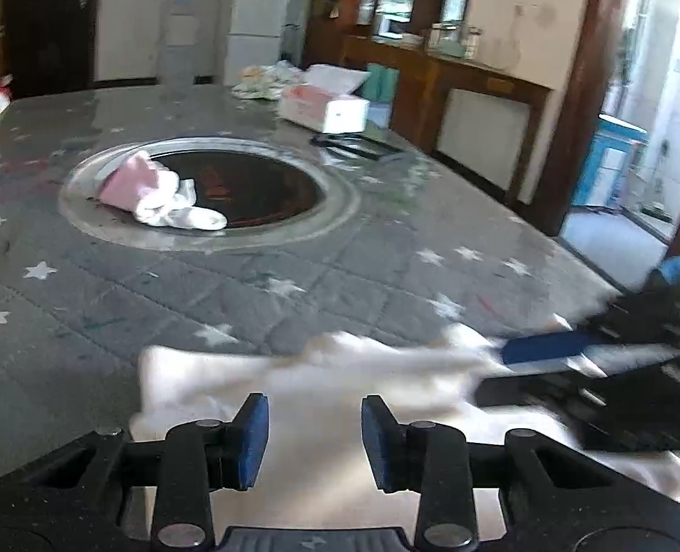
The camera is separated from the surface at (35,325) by 238 mm.
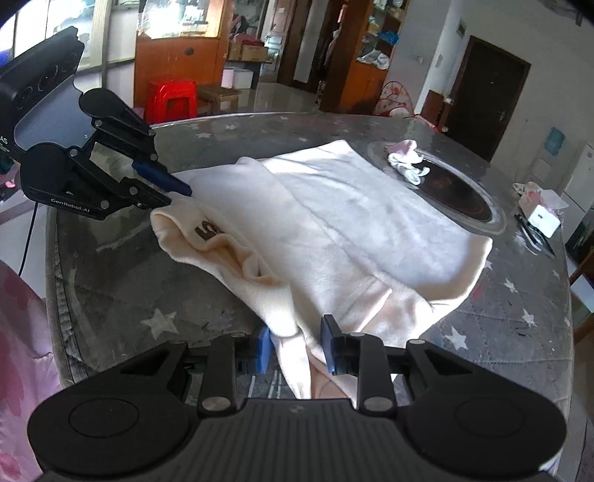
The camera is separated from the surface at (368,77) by 2994 mm.
